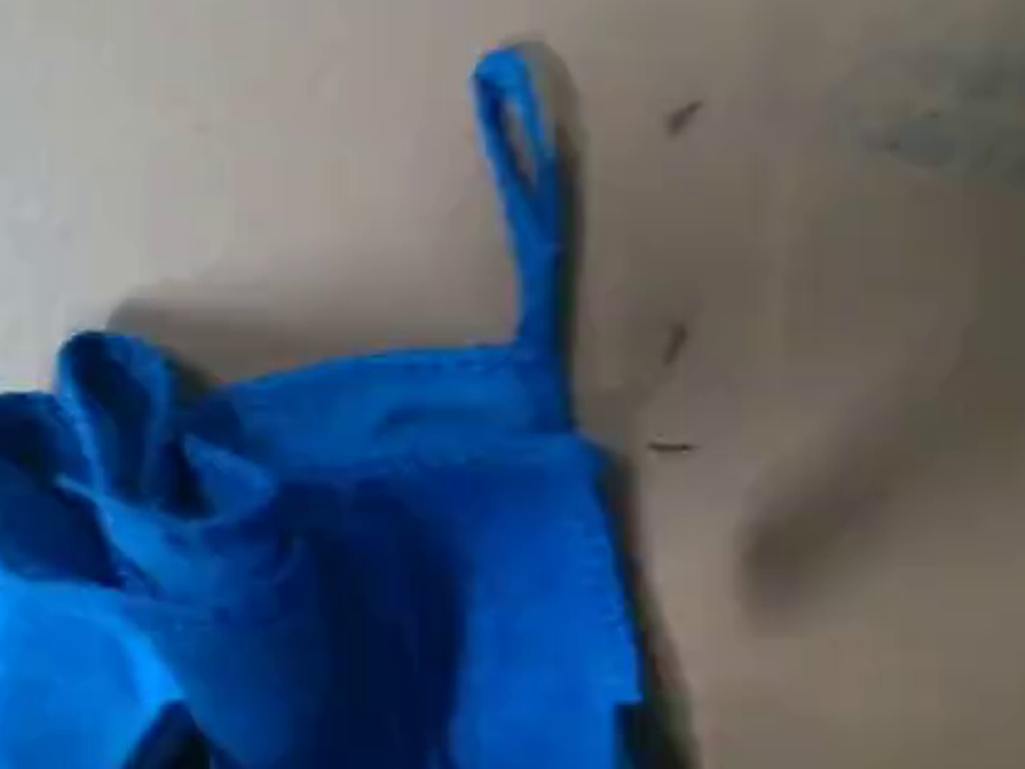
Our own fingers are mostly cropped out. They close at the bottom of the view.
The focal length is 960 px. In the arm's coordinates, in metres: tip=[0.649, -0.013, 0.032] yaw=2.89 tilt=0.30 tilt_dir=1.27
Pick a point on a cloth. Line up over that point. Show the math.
Cloth: pixel (319, 592)
Going straight down, the gripper lands at: (423, 659)
Offset right in the picture ≈ -0.016 m
Offset up in the picture ≈ 0.020 m
Picture right, in the arm's axes = (cos(yaw), sin(yaw)) = (cos(2.89), sin(2.89)) = (-0.969, 0.249)
Picture up, in the arm's axes = (-sin(yaw), cos(yaw)) = (-0.249, -0.969)
Move = offset right * picture right + offset up * picture up = -0.016 * (-0.969, 0.249) + 0.020 * (-0.249, -0.969) = (0.011, -0.023) m
New position = tip + move = (0.649, -0.013) + (0.011, -0.023) = (0.660, -0.036) m
Distance to move = sqrt(0.011^2 + (-0.023)^2) = 0.025 m
Lined up before moving (within 0.02 m)? 0.025 >= 0.02, so no
